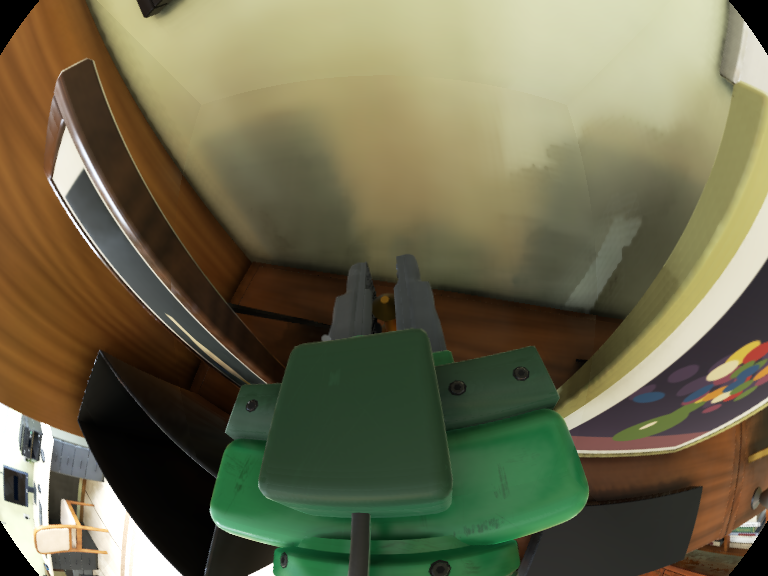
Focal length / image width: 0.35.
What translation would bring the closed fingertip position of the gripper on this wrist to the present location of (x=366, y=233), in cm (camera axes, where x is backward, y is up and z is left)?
(-9.9, 4.7, 1.8)

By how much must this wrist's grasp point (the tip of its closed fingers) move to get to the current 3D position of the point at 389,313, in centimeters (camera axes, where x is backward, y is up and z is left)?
(2.8, -1.8, -0.1)

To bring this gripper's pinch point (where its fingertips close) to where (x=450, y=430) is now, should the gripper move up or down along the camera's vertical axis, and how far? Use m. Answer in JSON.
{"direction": "down", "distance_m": 0.040}

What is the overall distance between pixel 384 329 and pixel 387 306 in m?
0.047

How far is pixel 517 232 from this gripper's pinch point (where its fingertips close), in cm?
11.9

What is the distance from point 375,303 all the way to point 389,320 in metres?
0.011

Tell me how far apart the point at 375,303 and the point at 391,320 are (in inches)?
0.45

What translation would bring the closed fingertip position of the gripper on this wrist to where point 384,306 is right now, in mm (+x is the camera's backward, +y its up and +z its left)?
(29, -14, 1)

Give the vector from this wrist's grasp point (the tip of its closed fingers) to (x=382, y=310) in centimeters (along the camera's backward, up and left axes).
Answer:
(2.8, -1.6, 0.2)

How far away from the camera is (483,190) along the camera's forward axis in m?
0.175

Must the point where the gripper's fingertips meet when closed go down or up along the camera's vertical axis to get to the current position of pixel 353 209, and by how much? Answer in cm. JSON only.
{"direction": "up", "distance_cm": 6.4}

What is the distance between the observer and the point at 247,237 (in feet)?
1.084

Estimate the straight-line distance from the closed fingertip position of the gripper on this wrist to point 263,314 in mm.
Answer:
90

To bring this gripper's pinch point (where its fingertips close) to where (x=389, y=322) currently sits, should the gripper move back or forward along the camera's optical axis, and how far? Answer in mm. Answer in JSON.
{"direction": "back", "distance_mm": 18}

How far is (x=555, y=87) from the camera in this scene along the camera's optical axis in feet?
0.313

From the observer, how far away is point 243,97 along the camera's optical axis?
0.149 meters

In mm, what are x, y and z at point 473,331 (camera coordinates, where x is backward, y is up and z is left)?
(-264, -44, -91)

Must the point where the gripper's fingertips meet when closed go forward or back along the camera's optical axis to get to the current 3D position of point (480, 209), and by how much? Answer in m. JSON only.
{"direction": "forward", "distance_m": 0.032}

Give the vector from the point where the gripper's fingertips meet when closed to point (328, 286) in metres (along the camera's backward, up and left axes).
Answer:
(-0.169, -0.004, 0.069)

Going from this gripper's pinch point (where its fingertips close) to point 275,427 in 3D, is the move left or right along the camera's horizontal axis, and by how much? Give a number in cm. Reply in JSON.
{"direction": "left", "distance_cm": 2.1}
